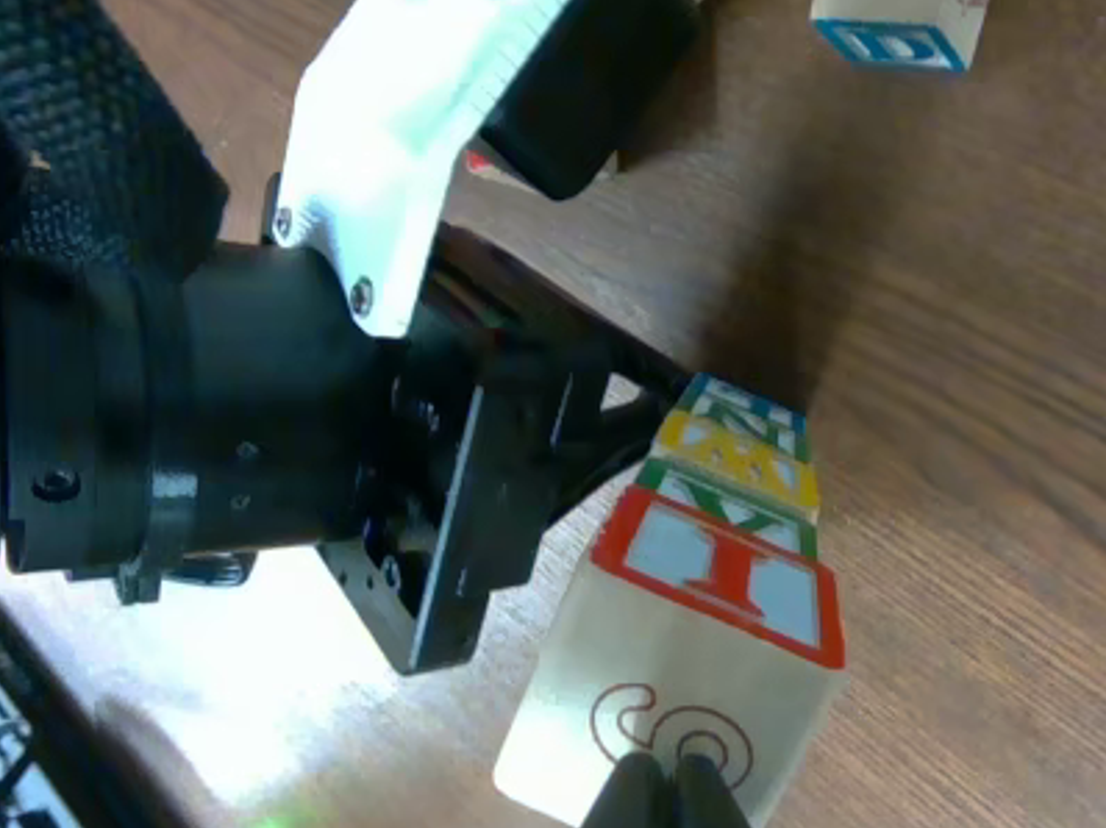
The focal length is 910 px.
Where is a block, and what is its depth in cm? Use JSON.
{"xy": [898, 18], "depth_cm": 18.4}
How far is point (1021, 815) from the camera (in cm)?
21.2
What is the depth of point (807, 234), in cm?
23.0
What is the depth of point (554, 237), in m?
0.270
